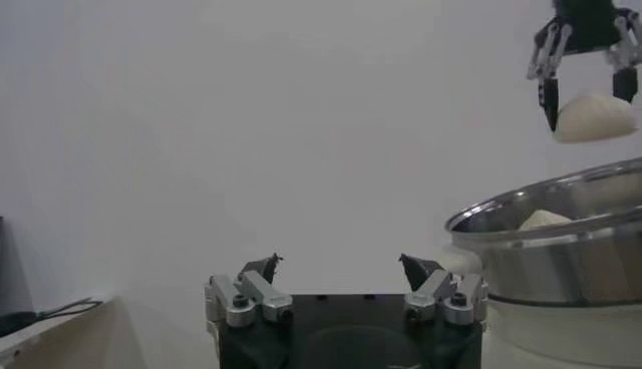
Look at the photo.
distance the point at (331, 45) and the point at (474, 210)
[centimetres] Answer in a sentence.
The point at (331, 45) and the point at (474, 210) sit about 45 centimeters from each other.
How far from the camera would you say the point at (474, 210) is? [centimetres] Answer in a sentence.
In this image, the depth of the point at (474, 210) is roughly 47 centimeters.
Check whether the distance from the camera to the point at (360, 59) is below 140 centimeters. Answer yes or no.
yes
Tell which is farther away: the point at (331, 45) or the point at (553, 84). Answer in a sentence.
Looking at the point at (331, 45) and the point at (553, 84), the one further back is the point at (331, 45).
